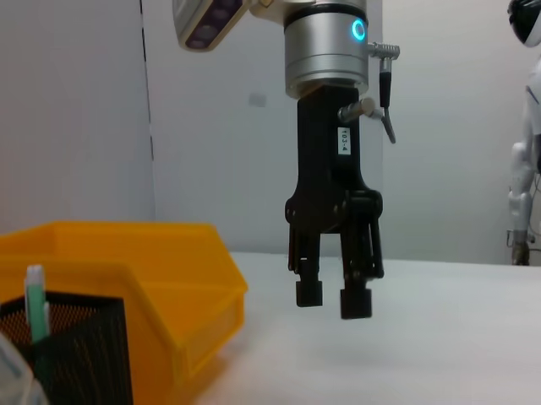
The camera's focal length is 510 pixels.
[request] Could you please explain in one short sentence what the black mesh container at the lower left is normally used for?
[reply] It is normally used for holding pens and other stationery.
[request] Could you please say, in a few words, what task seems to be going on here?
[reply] Possibly tabletop pick-and-place
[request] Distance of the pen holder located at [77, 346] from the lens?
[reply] 27.7 centimeters.
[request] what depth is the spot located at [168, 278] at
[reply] 49.9 centimeters.
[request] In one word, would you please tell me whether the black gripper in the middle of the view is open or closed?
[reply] Open
